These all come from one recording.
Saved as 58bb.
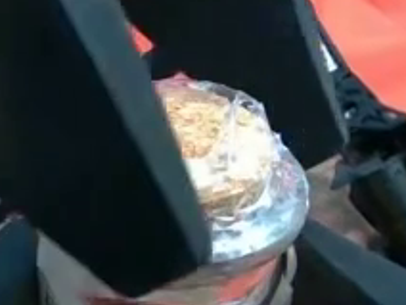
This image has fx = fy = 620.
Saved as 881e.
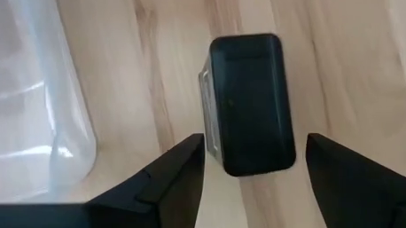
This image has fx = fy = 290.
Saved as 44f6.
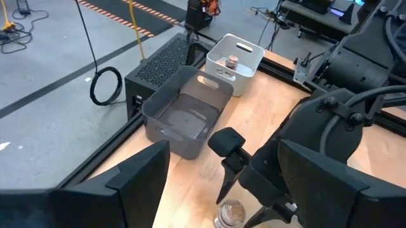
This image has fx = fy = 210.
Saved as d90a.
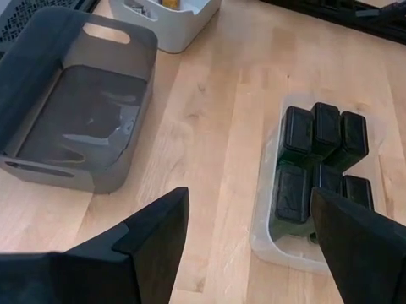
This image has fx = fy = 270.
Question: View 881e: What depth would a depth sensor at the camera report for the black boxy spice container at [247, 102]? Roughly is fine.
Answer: 114 mm.

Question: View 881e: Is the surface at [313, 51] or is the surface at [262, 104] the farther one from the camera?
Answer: The surface at [313, 51].

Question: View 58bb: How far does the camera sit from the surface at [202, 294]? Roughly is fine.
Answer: 82 mm.

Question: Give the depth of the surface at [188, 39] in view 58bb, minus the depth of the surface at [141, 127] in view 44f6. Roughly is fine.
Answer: -318 mm.

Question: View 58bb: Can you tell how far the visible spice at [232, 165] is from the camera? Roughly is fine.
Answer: 84 mm.

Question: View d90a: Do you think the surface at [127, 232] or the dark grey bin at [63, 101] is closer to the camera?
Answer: The surface at [127, 232].

